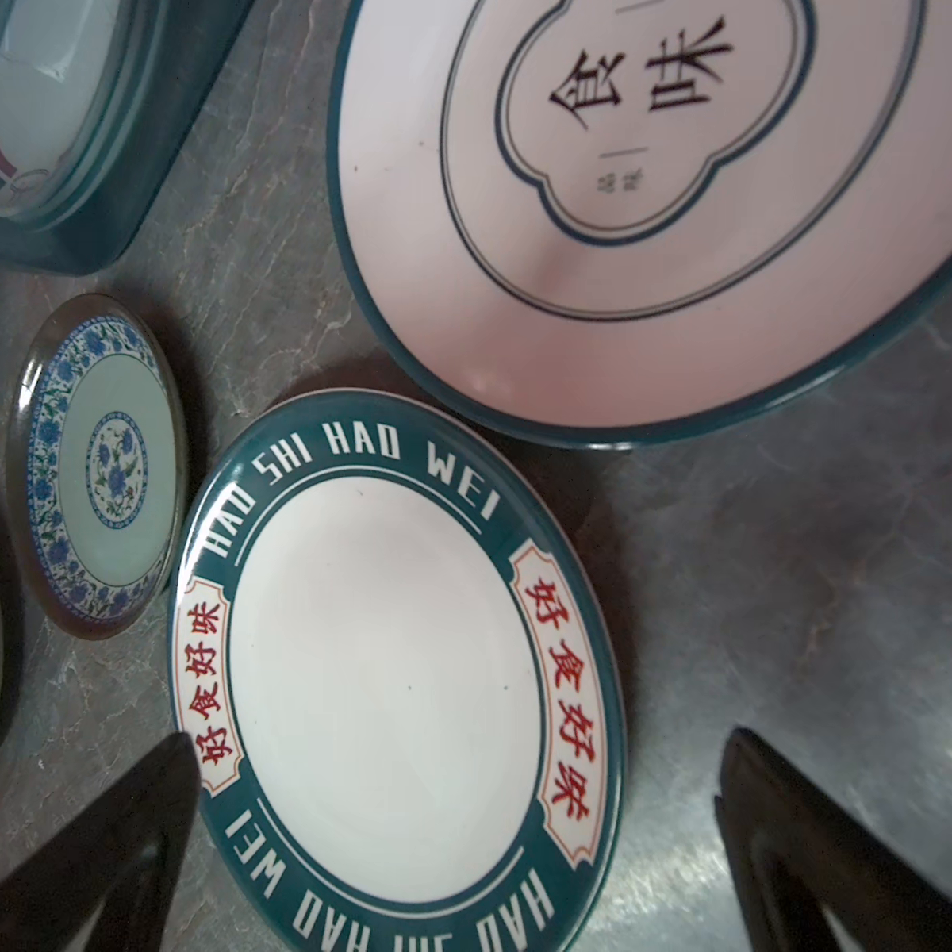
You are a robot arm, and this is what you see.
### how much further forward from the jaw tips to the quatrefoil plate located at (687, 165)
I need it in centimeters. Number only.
8.8

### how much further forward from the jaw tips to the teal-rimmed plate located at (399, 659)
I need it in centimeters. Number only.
7.1

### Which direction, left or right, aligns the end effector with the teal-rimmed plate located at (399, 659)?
left

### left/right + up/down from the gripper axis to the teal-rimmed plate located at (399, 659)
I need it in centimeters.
1.5 left, then 4.9 down

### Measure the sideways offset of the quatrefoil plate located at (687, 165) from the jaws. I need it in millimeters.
61 right

